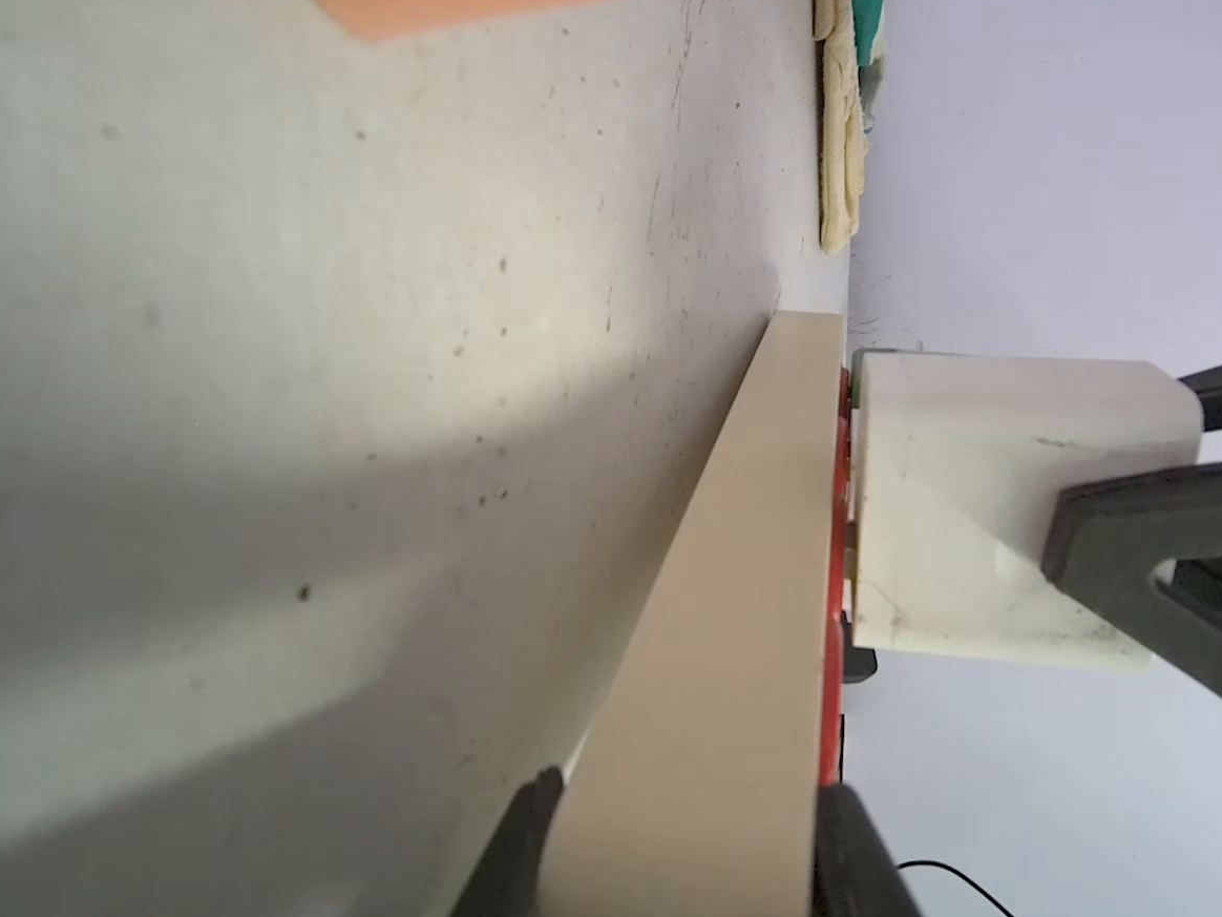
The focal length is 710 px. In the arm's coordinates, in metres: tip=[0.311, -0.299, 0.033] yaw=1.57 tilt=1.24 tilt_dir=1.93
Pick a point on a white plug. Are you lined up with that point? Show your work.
White plug: at (990, 505)
Spot straight below the gripper: (696, 828)
Error right in the picture ≈ 0.076 m
Error up in the picture ≈ 0.027 m
Picture right, in the arm's axes = (cos(yaw), sin(yaw)) = (cos(1.57), sin(1.57)) = (0.001, 1.000)
Picture up, in the arm's axes = (-sin(yaw), cos(yaw)) = (-1.000, 0.001)
Move = error right × picture right + error up × picture up = 0.076 × (0.001, 1.000) + 0.027 × (-1.000, 0.001) = (-0.027, 0.076) m
Target = tip + move = (0.311, -0.299) + (-0.027, 0.076) = (0.284, -0.223) m
Distance to move = √((-0.027)² + 0.076²) = 0.081 m
Lined up (within 0.02 m)? 0.081 ≥ 0.02, so no
